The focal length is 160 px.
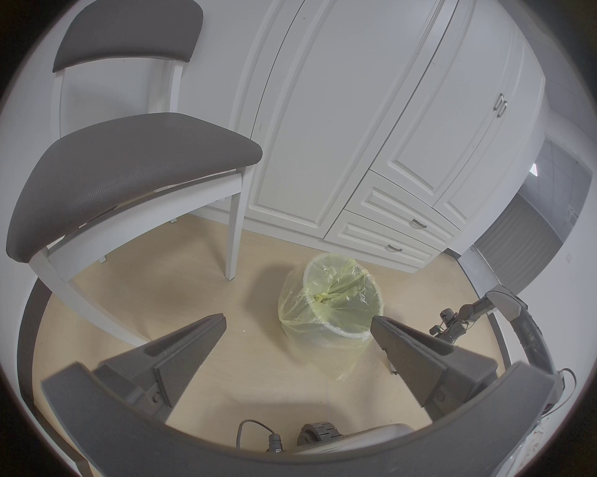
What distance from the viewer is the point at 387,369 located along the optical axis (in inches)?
18.25

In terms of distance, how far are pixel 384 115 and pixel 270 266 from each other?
660 millimetres

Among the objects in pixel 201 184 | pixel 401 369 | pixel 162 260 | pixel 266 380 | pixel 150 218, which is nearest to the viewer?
pixel 401 369

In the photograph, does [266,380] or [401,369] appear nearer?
[401,369]

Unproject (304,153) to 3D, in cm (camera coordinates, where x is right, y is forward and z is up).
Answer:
(2.0, 47.3, 27.4)

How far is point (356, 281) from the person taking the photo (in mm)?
433

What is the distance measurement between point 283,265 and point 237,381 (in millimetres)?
435

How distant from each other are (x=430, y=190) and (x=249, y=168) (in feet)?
2.307

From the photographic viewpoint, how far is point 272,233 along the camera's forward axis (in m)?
0.728

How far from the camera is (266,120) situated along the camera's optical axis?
1.314 ft

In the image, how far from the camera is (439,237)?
73.2cm

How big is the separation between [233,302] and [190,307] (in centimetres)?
13.5

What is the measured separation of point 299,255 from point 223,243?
335 millimetres

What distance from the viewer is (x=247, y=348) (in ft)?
1.293

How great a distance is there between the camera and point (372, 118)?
0.387m

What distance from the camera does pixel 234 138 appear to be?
240 millimetres

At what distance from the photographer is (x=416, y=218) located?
643 mm

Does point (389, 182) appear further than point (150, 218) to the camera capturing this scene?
Yes

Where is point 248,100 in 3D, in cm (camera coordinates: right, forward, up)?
(-14.2, 35.4, 39.3)

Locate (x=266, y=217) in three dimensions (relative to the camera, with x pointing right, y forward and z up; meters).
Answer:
(-0.135, 0.656, 0.090)

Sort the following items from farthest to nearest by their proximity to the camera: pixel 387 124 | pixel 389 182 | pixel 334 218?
pixel 334 218 > pixel 389 182 > pixel 387 124

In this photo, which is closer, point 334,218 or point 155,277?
point 155,277

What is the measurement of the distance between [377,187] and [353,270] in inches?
13.08
